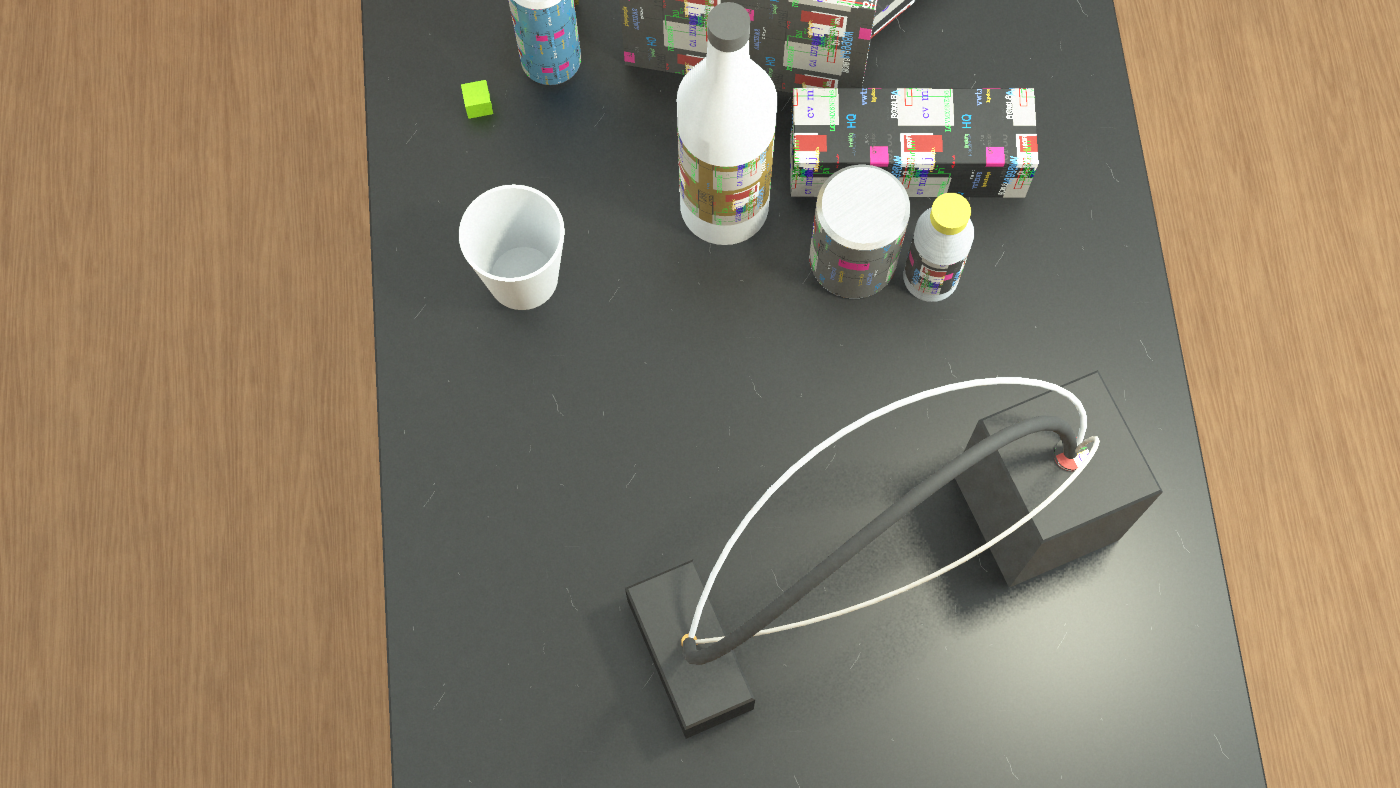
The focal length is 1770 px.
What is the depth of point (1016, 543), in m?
1.33
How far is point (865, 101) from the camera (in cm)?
147.4
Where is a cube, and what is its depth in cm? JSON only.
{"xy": [477, 99], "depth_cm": 152.5}
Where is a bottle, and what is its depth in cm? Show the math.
Location: (939, 248)
Edge pixels: (913, 238), (967, 256)
Apparent span = √((967 − 913)² + (256 − 238)²) = 57 px
Physical span ≈ 4.5 cm
Depth = focal length × physical span ÷ apparent span = 1770 × 4.5 ÷ 57 = 139.7 cm
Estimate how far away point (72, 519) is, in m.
2.10
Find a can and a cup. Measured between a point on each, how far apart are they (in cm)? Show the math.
Can: at (858, 230), depth ≈ 138.8 cm
Cup: at (514, 244), depth ≈ 149.5 cm
Gap in the image plane ≈ 28.1 cm
Depth gap = 149.5 − 138.8 = 10.7 cm
Straight-line distance = √(gap in the image plane² + depth gap²) = √(28.1² + 10.7²) = 30.1 cm
